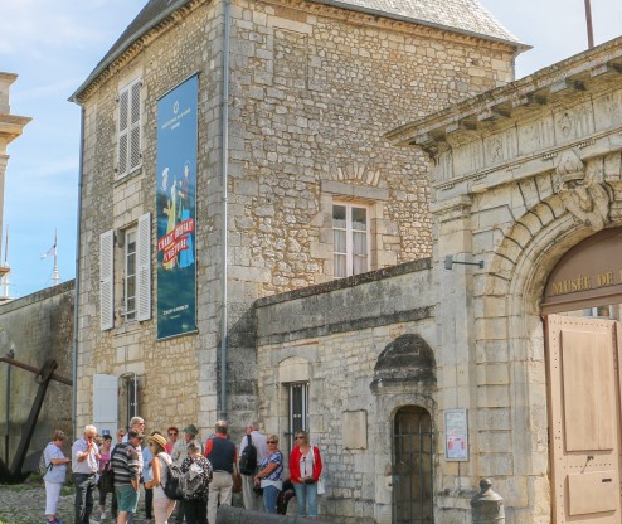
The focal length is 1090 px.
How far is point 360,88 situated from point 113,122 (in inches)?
189

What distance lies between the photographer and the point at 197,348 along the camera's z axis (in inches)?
593

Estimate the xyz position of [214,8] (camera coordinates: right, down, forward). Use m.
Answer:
(-1.36, -3.59, 15.28)

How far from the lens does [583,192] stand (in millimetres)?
10068

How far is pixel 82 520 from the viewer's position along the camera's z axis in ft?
41.4

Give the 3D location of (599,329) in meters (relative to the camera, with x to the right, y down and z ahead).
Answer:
(3.17, 0.74, 11.86)

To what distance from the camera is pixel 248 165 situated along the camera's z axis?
14984 mm

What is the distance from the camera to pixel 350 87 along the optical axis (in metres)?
16.0

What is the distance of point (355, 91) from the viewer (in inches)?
631

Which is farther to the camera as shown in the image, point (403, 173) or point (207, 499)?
point (403, 173)

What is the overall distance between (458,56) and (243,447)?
24.5 ft

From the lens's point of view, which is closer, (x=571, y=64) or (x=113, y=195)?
(x=571, y=64)

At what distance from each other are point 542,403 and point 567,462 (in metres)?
0.69

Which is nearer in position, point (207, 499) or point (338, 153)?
point (207, 499)

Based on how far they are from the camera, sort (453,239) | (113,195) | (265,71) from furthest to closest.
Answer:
(113,195) → (265,71) → (453,239)

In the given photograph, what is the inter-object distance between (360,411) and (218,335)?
105 inches

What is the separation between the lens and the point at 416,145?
12055mm

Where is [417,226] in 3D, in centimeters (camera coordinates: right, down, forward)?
(160, -54, 1628)

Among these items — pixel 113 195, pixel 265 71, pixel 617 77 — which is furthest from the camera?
pixel 113 195

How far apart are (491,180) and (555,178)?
2.76ft

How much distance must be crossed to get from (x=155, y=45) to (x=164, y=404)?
5629 millimetres

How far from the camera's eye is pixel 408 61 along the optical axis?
16.6 m

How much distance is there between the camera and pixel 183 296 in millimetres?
15455
